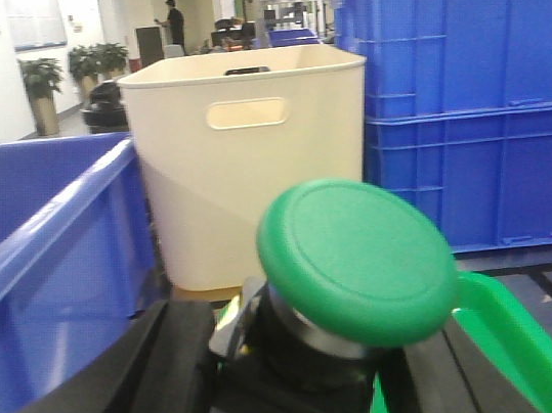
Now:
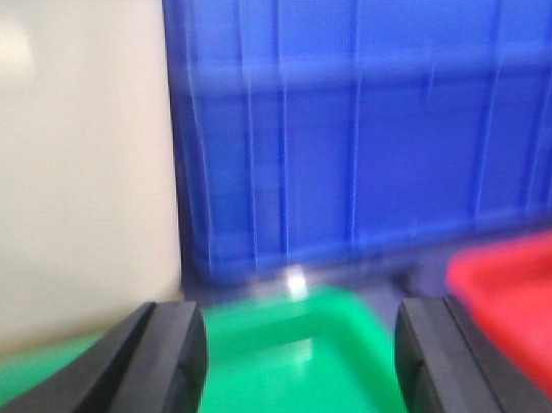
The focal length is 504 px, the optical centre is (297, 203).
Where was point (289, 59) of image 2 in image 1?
[452, 96]
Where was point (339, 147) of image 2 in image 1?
[489, 162]
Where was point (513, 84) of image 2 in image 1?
out of view
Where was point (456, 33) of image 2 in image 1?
out of view
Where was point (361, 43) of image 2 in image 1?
[511, 82]
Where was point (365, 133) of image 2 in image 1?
[511, 152]
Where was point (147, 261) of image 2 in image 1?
hidden
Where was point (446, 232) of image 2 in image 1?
out of view
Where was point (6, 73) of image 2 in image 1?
[272, 111]
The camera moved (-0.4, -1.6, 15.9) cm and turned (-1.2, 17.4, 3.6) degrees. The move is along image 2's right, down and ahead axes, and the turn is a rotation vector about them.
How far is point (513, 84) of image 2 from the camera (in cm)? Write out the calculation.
In image 1: out of view, so can't triangulate
Depth by eye ≈ 47.3 cm
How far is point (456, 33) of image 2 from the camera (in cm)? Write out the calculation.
In image 1: out of view, so can't triangulate
Depth by eye ≈ 43.6 cm
